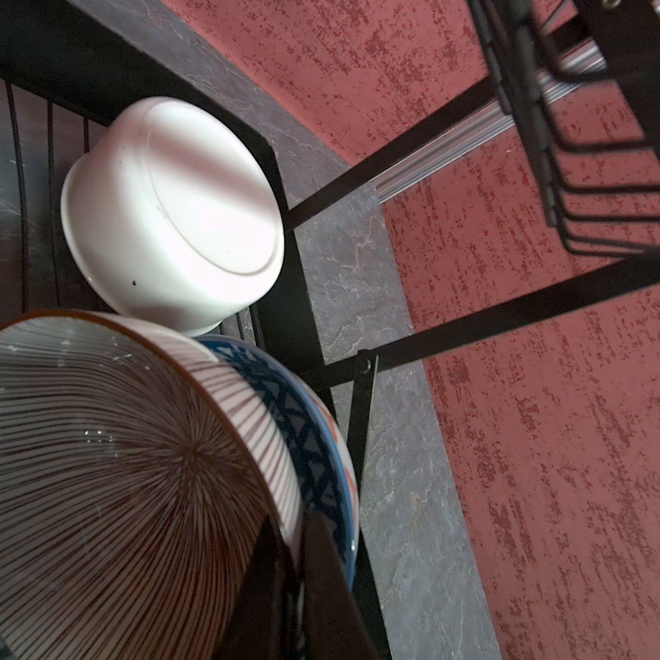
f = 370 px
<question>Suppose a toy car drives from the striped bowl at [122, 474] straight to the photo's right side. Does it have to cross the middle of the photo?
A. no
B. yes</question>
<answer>B.</answer>
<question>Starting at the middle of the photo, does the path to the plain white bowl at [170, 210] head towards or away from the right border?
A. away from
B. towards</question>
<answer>A.</answer>
